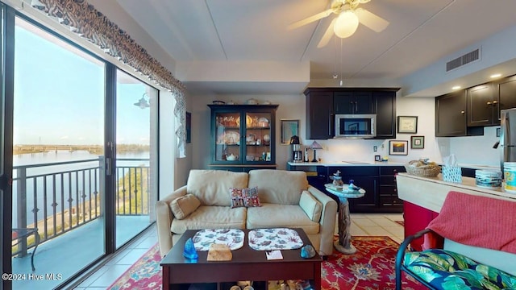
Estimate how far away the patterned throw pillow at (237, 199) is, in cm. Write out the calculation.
Edge pixels: (237, 188), (237, 207)
Physical size ≈ 24.2 cm
Size in pixels = 207 - 188 = 19 px
Focal length ≈ 210 px
Distance from the camera = focal length * physical size / size in pixels = 210 * 24.2 / 19 = 267.5 cm
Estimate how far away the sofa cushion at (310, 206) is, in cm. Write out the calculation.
Edge pixels: (303, 190), (318, 222)
Physical size ≈ 37.8 cm
Size in pixels = sqrt((318 - 303)^2 + (222 - 190)^2) = 35 px
Distance from the camera = focal length * physical size / size in pixels = 210 * 37.8 / 35 = 226.8 cm
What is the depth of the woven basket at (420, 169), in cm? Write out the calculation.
Edge pixels: (405, 166), (440, 170)
Physical size ≈ 36.5 cm
Size in pixels = sqrt((440 - 405)^2 + (170 - 166)^2) = 35 px
Distance from the camera = focal length * physical size / size in pixels = 210 * 36.5 / 35 = 219.0 cm
